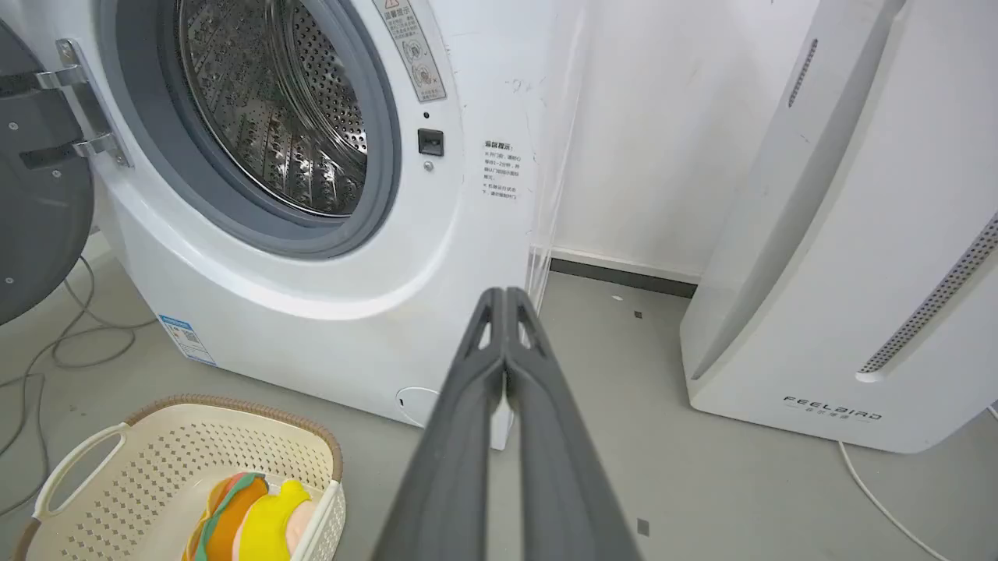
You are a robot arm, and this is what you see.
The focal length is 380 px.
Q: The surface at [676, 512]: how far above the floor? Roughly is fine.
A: approximately 0 centimeters
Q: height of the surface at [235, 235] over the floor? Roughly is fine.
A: approximately 33 centimeters
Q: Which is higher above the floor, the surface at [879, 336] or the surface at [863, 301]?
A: the surface at [863, 301]
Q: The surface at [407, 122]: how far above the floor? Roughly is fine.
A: approximately 50 centimeters
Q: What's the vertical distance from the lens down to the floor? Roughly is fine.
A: approximately 59 centimeters
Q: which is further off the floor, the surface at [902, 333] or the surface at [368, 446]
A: the surface at [902, 333]
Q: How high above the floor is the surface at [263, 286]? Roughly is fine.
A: approximately 25 centimeters
